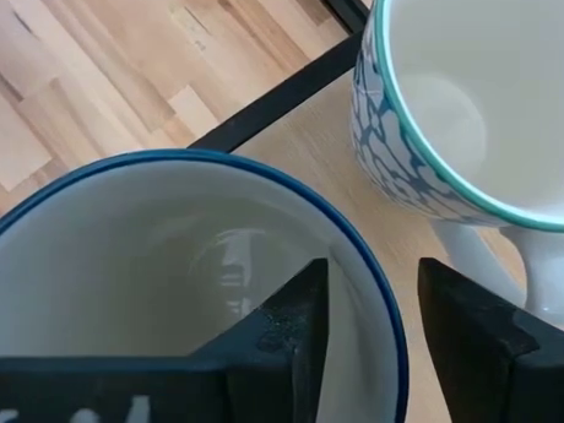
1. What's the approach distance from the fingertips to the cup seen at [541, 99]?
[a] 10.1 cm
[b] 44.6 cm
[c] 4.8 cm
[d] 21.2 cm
[c] 4.8 cm
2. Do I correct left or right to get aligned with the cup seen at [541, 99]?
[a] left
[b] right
[b] right
